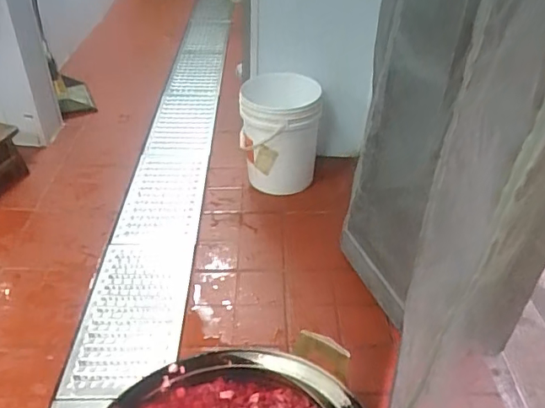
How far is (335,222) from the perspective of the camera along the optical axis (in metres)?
1.750

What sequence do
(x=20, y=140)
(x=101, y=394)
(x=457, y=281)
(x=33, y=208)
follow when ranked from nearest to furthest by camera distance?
(x=457, y=281), (x=101, y=394), (x=33, y=208), (x=20, y=140)

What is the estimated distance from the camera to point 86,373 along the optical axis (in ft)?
4.367

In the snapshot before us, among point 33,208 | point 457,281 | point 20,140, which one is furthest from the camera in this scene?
point 20,140

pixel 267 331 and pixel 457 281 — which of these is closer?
pixel 457 281

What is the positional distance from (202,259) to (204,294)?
158 millimetres

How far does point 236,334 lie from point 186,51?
6.139ft

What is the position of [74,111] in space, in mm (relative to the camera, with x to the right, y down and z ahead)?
(-923, -431, 2401)

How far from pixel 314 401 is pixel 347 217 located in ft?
2.150

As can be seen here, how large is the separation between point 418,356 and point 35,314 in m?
1.081

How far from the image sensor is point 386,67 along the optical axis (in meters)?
1.419

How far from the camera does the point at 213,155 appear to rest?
2.034 m

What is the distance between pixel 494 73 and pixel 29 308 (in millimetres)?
1354

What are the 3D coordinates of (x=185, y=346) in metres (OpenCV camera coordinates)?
(-0.236, 0.386, 1.389)

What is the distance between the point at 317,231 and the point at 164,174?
672 millimetres

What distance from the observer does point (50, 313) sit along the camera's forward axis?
4.789ft

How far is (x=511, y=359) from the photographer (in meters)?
1.516

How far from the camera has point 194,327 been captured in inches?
57.59

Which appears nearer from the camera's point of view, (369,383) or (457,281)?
(457,281)

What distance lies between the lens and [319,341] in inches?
43.85

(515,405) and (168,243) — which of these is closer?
(515,405)

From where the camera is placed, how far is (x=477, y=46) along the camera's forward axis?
94.2cm

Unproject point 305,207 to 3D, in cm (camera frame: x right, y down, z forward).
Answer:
(12.2, 1.4, 188.5)
